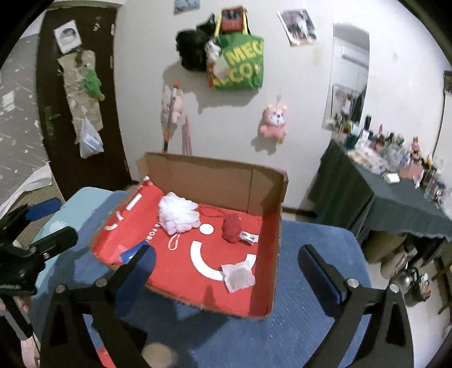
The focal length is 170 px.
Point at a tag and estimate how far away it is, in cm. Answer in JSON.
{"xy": [249, 237], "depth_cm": 37.3}
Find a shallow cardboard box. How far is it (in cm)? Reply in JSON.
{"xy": [214, 175], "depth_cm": 39.9}
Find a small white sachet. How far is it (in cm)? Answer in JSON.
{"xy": [238, 276], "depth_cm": 29.4}
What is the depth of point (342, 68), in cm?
70.2
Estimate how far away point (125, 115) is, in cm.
127.8
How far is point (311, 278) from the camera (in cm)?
8.4
